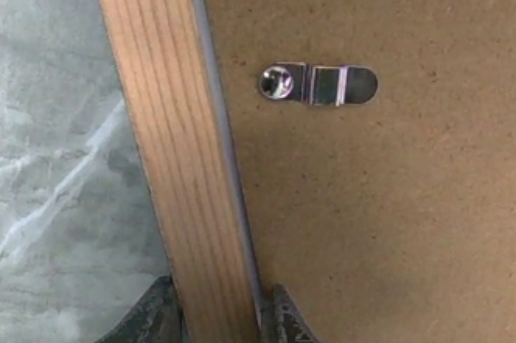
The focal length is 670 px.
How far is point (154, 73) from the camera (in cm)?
12.3
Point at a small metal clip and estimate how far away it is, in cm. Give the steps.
Location: (294, 81)
Endpoints: (260, 82), (376, 87)
Apparent size = sqrt((376 - 260)**2 + (87 - 82)**2) = 116 px
True size ~ 2.5 cm
Distance = focal length * true size / apparent size = 670 * 2.5 / 116 = 14.4 cm
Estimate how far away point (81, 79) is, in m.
0.132
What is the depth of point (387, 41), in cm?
13.7
